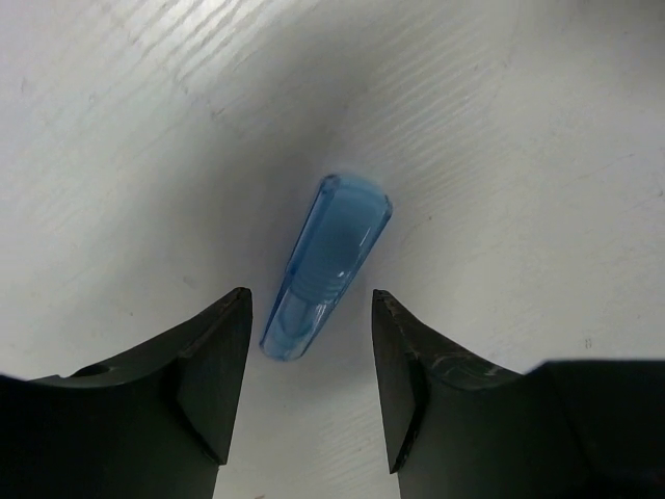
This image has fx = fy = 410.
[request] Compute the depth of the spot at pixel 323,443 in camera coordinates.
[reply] Around 0.222 m.
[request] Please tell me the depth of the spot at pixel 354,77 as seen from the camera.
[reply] Around 0.134 m.
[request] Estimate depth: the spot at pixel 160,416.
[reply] Around 0.069 m.
